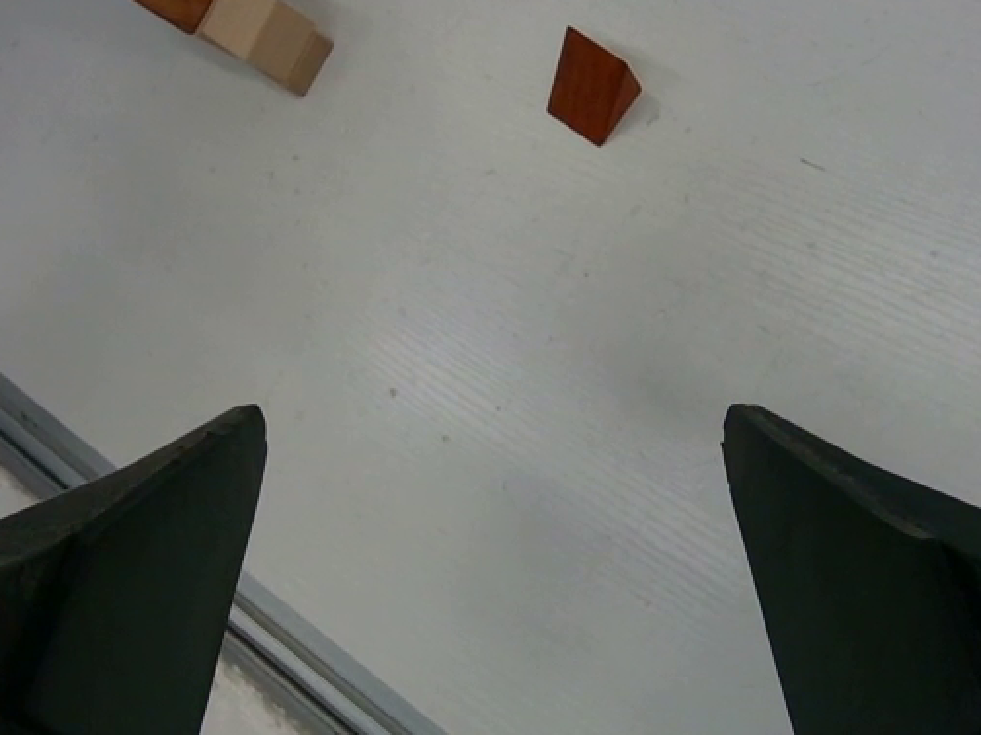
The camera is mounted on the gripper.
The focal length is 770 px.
A gripper closing on the loose wedge at <593, 86> needs an opening of about 3 cm.
